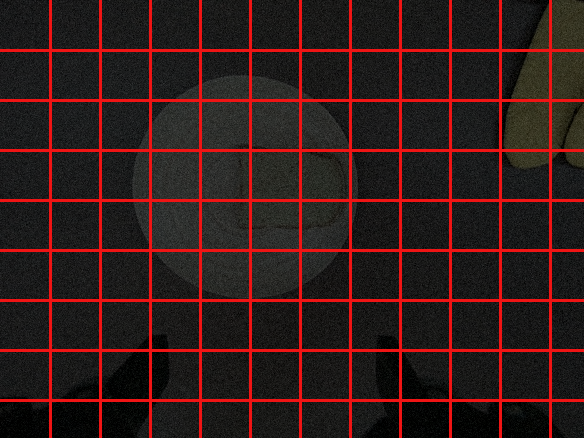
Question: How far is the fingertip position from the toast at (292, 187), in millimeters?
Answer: 338 millimeters.

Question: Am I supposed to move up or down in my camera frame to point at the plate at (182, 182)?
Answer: Up.

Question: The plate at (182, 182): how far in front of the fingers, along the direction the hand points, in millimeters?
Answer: 331 millimeters.

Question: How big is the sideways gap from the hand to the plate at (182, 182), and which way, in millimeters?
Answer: Left by 146 millimeters.

